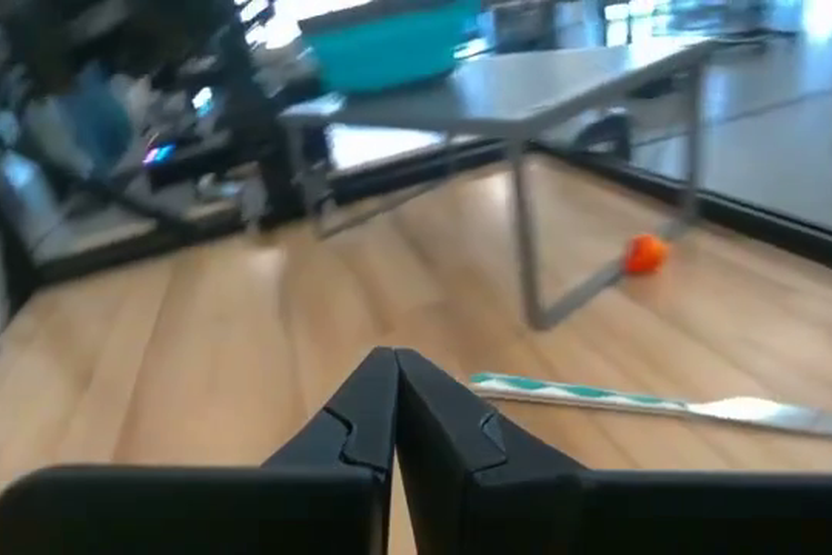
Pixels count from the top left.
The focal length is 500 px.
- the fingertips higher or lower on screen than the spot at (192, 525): Higher.
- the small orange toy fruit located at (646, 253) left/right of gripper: Right.
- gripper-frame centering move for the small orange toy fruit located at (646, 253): 0.219 meters right, then 0.061 meters down.
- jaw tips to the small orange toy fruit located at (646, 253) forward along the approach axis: 0.276 meters.
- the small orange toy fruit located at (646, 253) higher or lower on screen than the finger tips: Higher.
